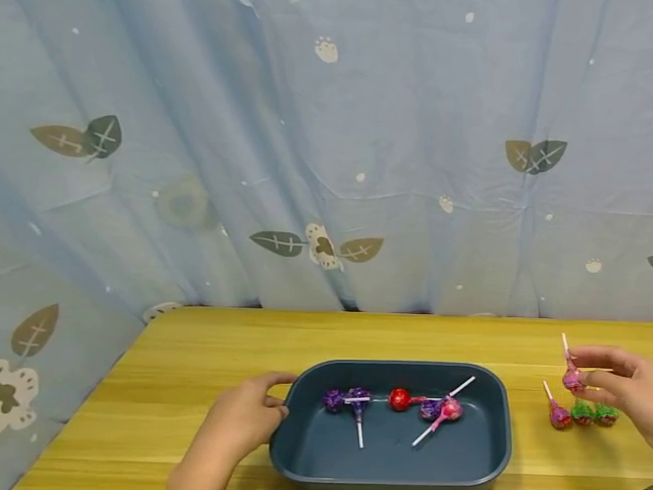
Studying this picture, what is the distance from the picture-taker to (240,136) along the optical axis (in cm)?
59.9

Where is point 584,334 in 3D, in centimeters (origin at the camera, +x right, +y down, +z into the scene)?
(37.6, 14.7, 63.4)

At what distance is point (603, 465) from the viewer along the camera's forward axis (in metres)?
0.464

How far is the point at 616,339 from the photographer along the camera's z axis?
2.014ft

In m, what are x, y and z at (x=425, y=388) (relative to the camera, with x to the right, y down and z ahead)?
(0.120, 0.200, 0.580)

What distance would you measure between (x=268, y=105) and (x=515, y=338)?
472 mm

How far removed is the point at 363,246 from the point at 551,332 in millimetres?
314

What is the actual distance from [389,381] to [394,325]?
0.142 m

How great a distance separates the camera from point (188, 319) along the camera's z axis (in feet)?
2.586

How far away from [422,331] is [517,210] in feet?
0.818

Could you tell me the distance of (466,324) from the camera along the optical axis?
0.690 meters

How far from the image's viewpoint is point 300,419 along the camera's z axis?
58.2cm

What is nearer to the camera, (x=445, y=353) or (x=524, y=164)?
(x=524, y=164)

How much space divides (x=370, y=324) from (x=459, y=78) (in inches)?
15.90

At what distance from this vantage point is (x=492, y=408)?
21.21 inches

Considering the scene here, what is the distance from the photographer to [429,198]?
0.597 m

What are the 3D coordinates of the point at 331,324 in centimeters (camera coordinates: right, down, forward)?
(0.8, 13.3, 73.1)

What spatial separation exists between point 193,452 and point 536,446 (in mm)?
356

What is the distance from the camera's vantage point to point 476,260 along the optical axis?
0.638 metres
